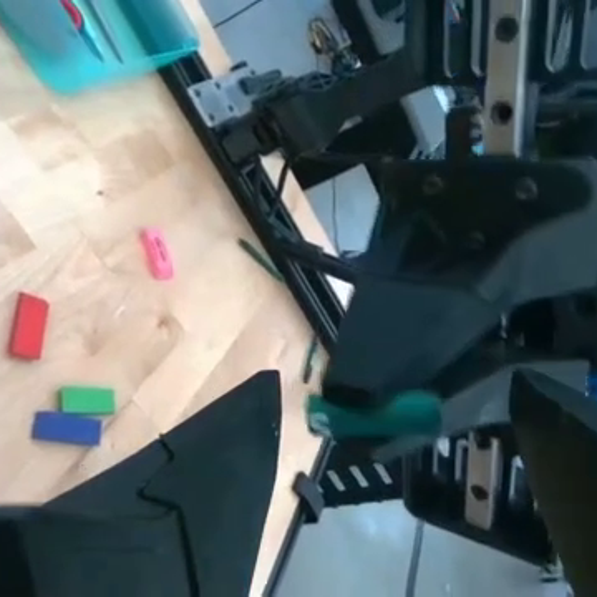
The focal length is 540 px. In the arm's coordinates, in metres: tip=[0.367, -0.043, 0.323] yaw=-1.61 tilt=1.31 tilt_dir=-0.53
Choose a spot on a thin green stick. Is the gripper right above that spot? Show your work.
Thin green stick: pixel (372, 412)
Where the gripper would land: (400, 397)
Gap right in the image ≈ -0.010 m
Gap up in the image ≈ -0.007 m
Image right, in the arm's axes = (cos(yaw), sin(yaw)) = (cos(-1.61), sin(-1.61)) = (-0.039, -0.999)
Image up, in the arm's axes = (-sin(yaw), cos(yaw)) = (0.999, -0.039)
Move = gap right * image right + gap up * image up = -0.010 * (-0.039, -0.999) + (-0.007) * (0.999, -0.039) = (-0.007, 0.010) m
Target = tip + move = (0.367, -0.043) + (-0.007, 0.010) = (0.360, -0.033) m
Distance to move = sqrt((-0.007)^2 + 0.010^2) = 0.012 m
Lined up (within 0.02 m)? 0.012 < 0.02, so yes
